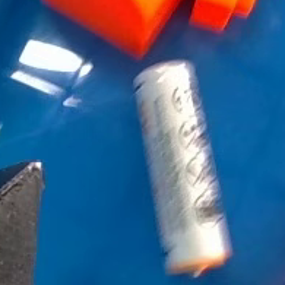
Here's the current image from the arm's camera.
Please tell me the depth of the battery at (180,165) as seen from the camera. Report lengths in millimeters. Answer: 129mm
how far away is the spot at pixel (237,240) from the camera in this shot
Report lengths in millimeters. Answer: 136mm
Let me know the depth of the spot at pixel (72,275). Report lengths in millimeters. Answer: 131mm
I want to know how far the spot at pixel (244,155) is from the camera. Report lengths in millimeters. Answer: 143mm
